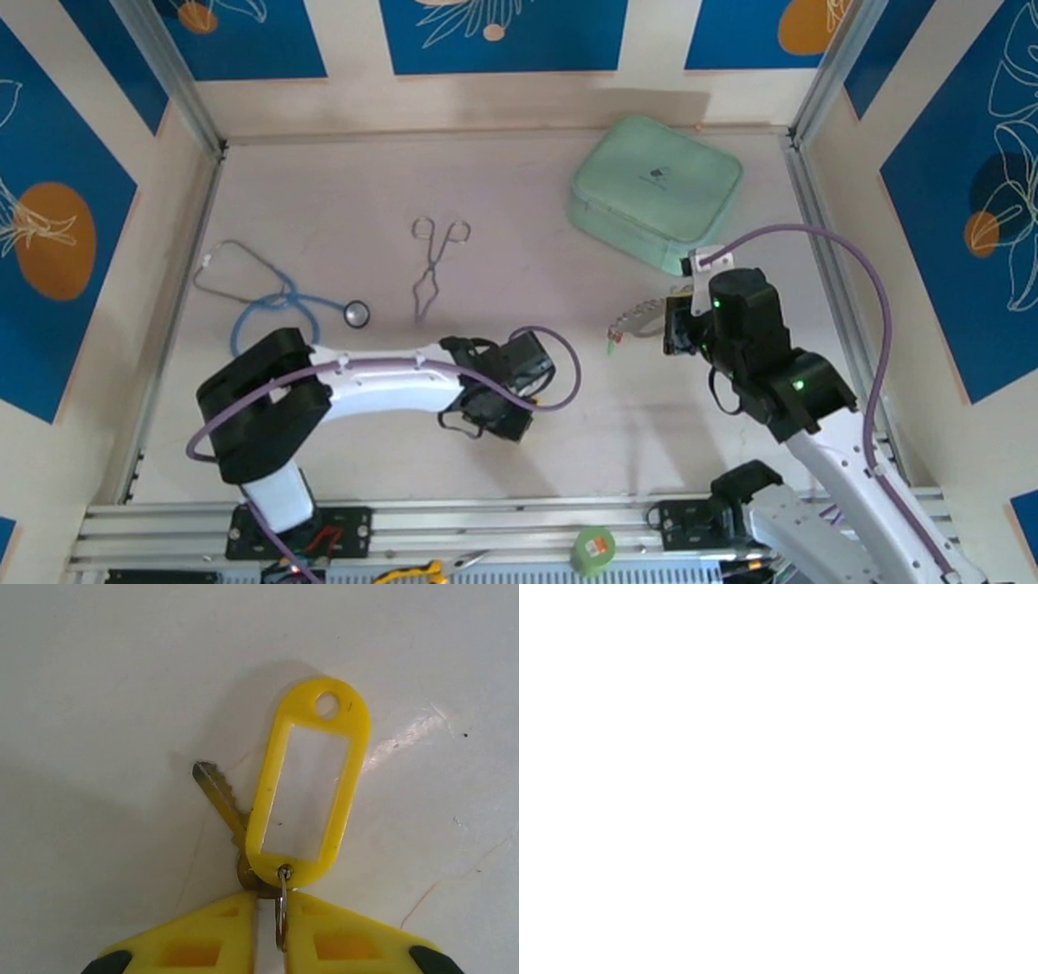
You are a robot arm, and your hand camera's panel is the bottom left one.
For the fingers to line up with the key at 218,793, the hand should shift 1.2 cm left.
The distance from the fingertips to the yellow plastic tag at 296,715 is 4.9 cm.
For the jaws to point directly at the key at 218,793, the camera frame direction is up.
